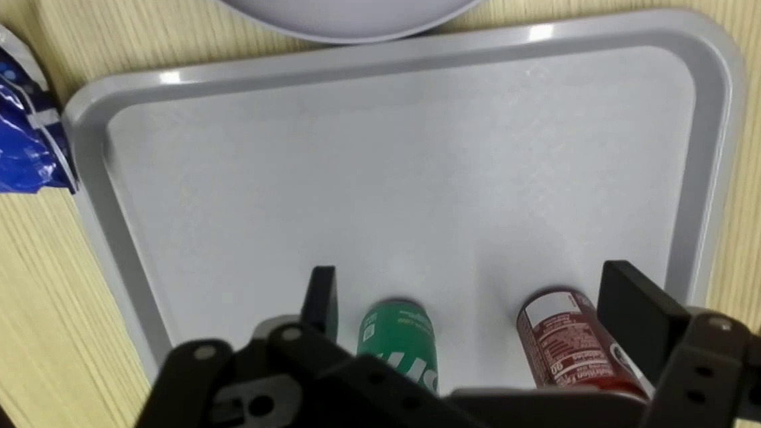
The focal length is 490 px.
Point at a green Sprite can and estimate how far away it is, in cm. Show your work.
Position in the image: (397, 333)
Endpoints: (364, 316), (435, 352)
Span in the image = √((435 − 364)² + (352 − 316)²) = 80 px
Physical span ≈ 5.8 cm
Depth = focal length × physical span ÷ span in the image = 490 × 5.8 ÷ 80 = 35.5 cm
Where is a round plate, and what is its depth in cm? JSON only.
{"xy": [337, 17], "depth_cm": 27.5}
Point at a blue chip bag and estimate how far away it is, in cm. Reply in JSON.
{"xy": [4, 135], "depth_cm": 27.4}
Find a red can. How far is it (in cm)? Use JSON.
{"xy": [576, 356], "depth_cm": 28.9}
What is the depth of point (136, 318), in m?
0.36
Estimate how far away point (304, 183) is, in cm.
32.6
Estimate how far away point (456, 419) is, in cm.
7.7
